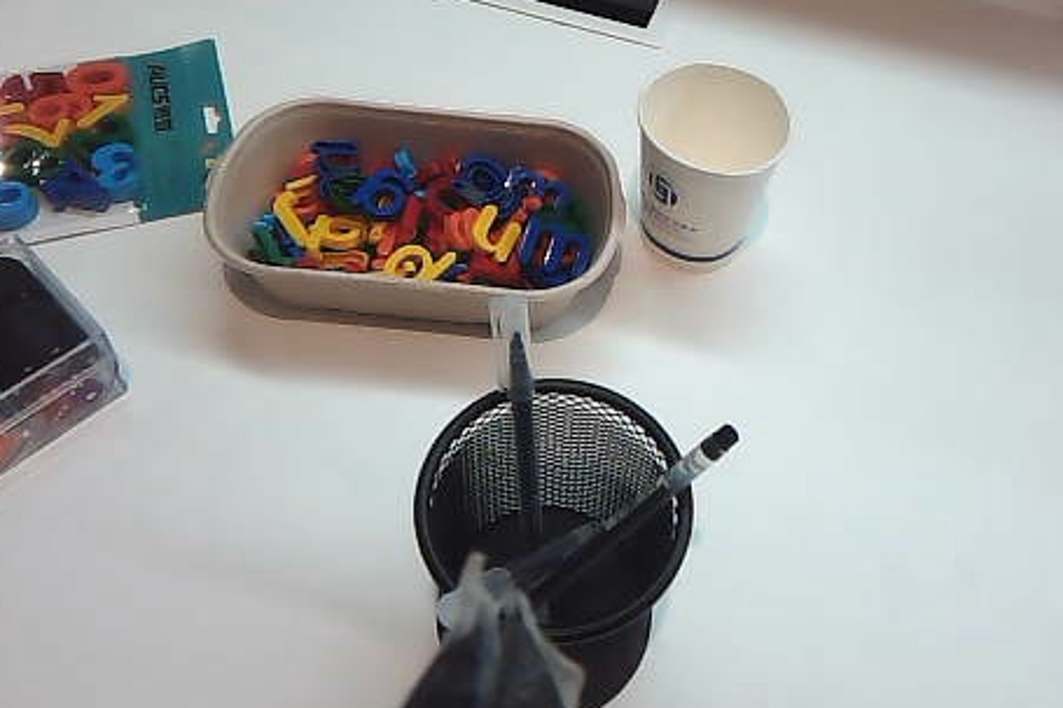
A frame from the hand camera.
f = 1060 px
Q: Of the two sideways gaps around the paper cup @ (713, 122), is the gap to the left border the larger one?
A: yes
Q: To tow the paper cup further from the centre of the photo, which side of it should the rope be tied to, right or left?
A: right
